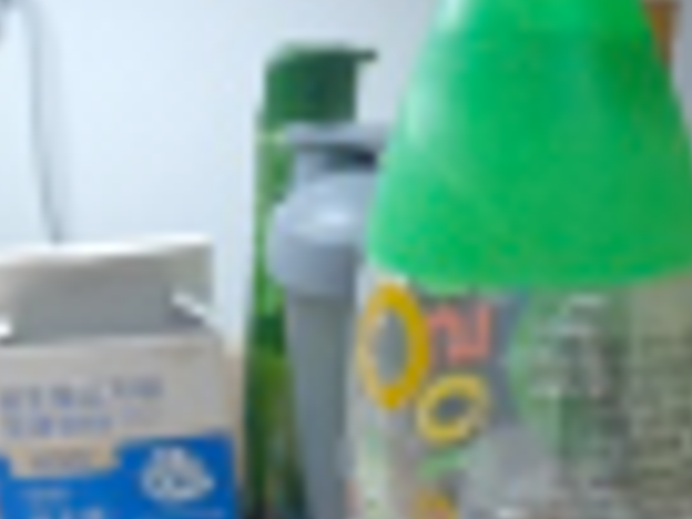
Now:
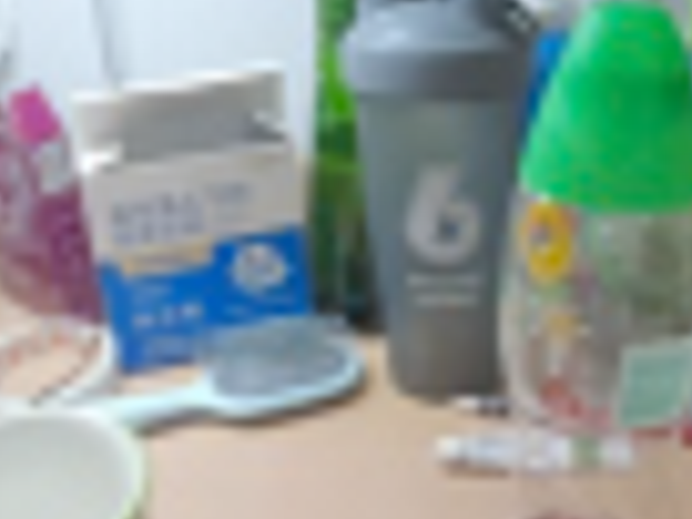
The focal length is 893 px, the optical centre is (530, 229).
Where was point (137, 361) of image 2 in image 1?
out of view
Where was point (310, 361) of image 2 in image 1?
out of view
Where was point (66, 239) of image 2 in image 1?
out of view
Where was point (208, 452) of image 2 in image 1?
out of view
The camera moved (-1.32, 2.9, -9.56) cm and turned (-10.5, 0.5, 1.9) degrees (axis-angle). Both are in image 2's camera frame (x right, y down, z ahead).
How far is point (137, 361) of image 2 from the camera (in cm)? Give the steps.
In image 1: out of view, so can't triangulate
Estimated depth ≈ 48.0 cm
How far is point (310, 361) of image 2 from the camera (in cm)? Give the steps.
In image 1: out of view, so can't triangulate
Estimated depth ≈ 47.9 cm
